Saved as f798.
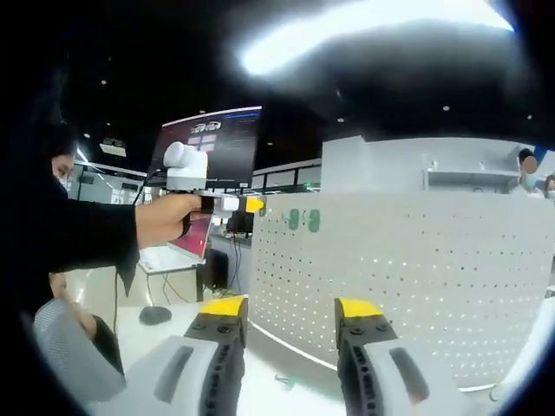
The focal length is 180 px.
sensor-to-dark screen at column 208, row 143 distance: 67.7 cm
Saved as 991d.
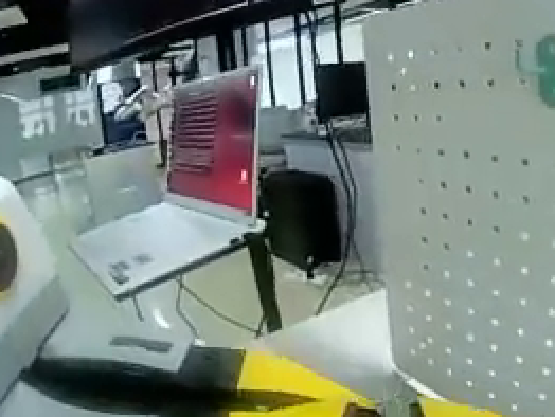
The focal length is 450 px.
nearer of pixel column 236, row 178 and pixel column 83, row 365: pixel column 83, row 365
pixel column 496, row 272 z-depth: 29.7 cm
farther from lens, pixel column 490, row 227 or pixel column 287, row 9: pixel column 287, row 9
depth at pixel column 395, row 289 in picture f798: 24.2 cm
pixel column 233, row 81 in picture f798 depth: 190.6 cm
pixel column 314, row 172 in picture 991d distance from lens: 279.6 cm
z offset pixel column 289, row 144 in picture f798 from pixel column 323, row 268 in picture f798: 325.4 cm
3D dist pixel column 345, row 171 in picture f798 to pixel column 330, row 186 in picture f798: 36.9 cm
